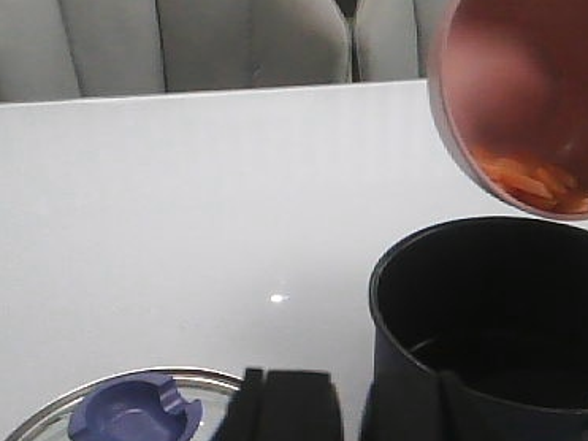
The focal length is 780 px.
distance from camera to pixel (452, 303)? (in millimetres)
I'd say 489 millimetres.
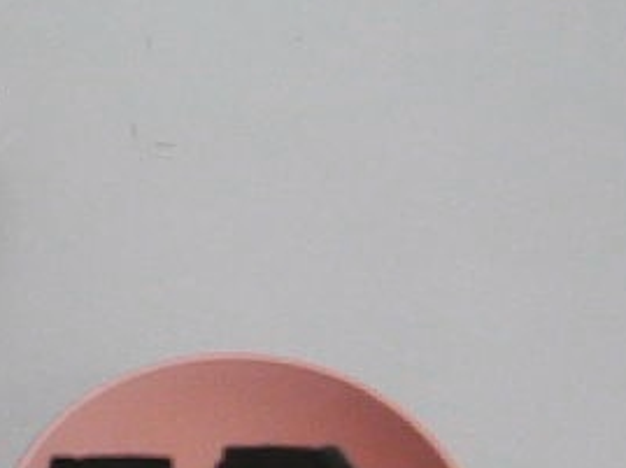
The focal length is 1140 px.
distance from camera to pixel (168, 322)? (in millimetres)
I'd say 464 millimetres.
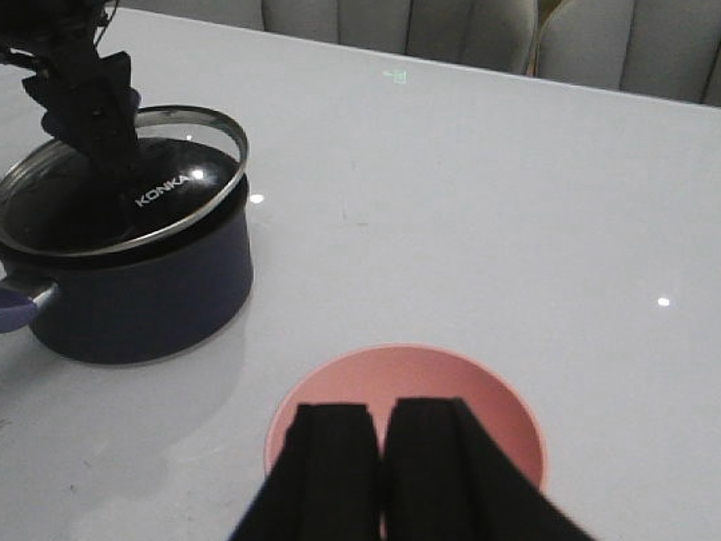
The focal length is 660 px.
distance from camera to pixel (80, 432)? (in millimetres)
I'd say 395 millimetres.
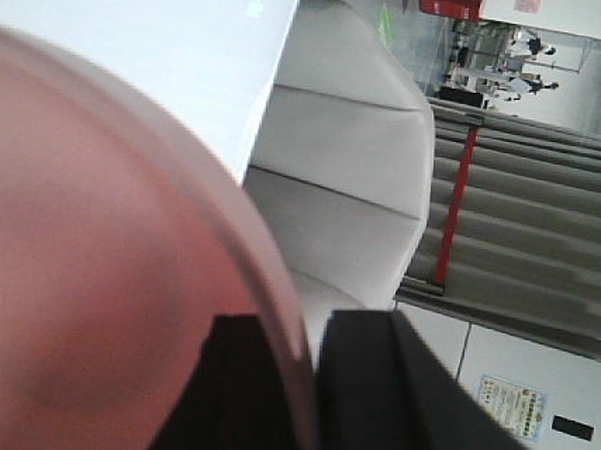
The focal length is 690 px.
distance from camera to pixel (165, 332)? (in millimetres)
I'd say 155 millimetres.
